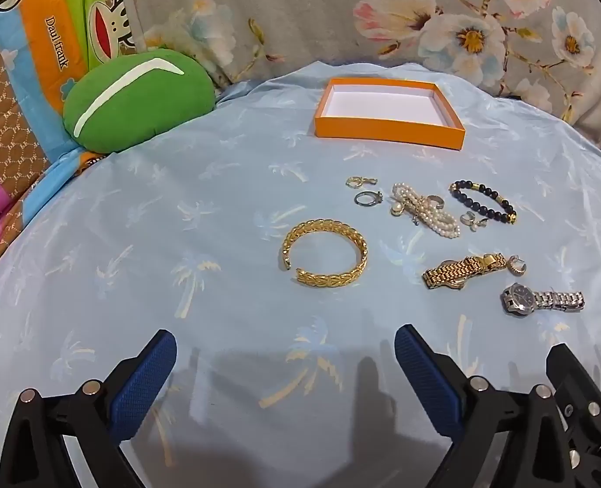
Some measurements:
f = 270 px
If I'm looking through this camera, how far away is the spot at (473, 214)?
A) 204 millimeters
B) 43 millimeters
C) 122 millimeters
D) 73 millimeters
A)
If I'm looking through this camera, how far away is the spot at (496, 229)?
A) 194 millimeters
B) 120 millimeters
A)
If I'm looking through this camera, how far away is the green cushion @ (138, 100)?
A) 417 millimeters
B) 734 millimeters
A)
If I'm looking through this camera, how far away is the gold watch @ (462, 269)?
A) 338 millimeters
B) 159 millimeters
B)
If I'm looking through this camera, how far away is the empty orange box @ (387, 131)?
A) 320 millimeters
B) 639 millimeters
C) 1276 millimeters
A)
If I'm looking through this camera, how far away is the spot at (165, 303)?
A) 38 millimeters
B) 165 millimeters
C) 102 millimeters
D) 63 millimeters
B)
